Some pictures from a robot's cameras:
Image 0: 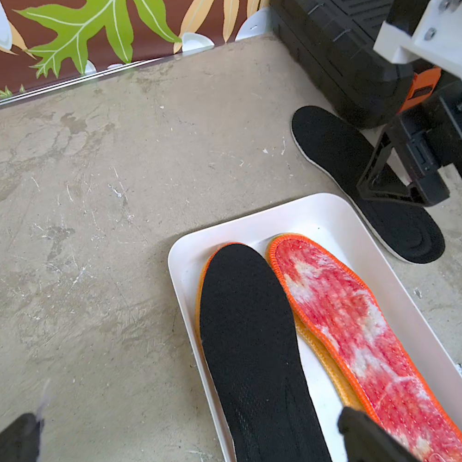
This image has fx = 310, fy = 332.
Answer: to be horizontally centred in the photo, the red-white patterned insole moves left.
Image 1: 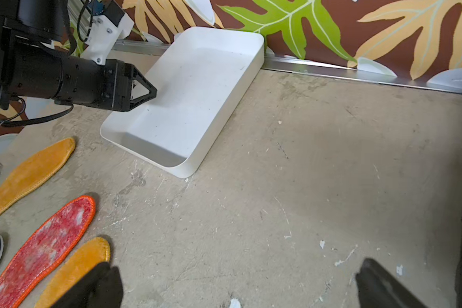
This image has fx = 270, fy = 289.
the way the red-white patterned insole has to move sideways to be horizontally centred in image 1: right.
